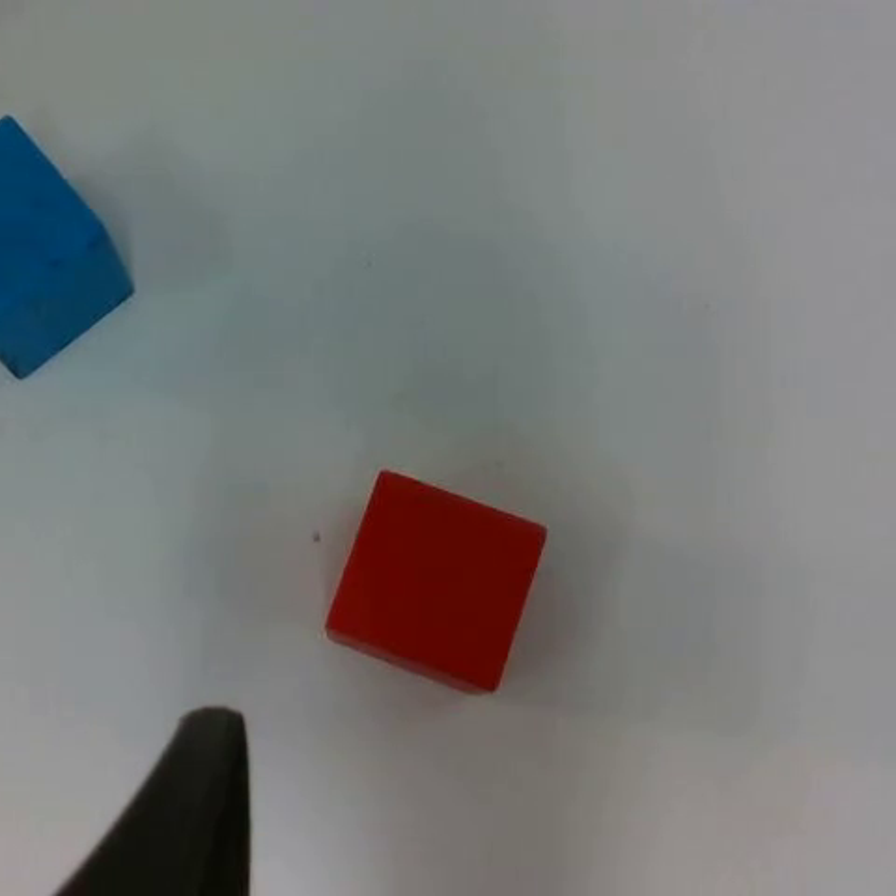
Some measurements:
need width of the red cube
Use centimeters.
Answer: 4.7 cm
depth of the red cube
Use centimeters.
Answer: 30.7 cm
